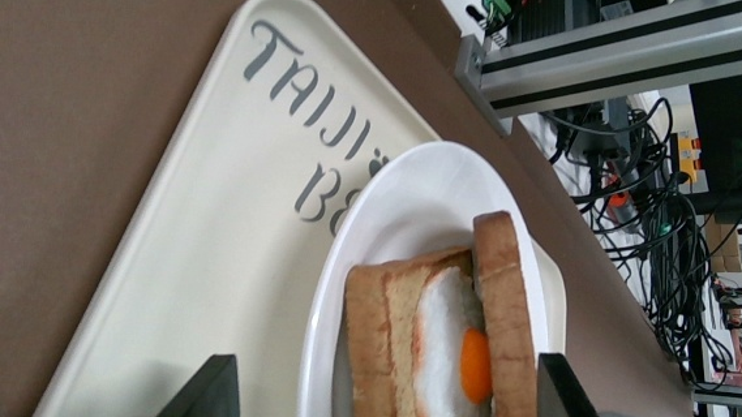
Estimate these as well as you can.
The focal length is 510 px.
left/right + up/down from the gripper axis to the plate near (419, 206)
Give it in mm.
right: 9mm, then up: 36mm
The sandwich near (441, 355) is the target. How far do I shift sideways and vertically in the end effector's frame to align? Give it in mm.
right: 19mm, then down: 23mm
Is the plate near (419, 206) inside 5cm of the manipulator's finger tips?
nope
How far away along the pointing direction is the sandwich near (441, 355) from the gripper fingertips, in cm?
roughly 5.5cm
